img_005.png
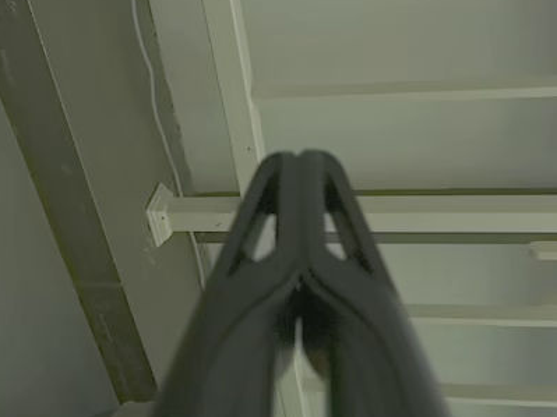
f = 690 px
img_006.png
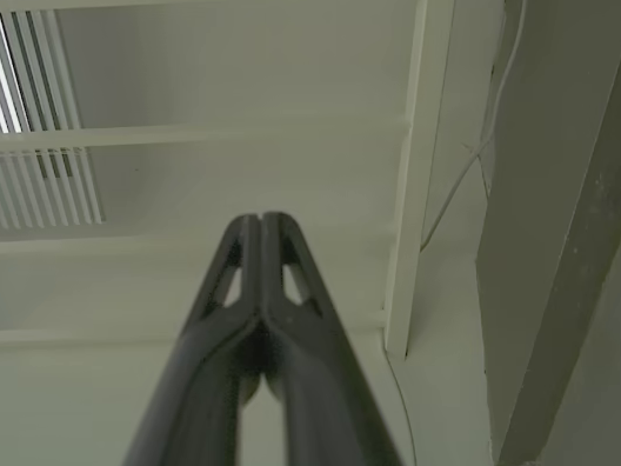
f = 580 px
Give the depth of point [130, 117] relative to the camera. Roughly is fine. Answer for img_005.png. Approx. 0.97 m.
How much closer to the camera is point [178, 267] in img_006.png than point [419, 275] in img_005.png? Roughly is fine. 0.19 m.
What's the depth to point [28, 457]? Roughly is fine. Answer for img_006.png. Approx. 1.02 m.
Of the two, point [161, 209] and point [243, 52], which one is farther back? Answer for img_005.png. Point [161, 209].
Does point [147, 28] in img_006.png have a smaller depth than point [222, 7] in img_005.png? No.
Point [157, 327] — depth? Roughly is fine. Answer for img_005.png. Approx. 1.07 m.
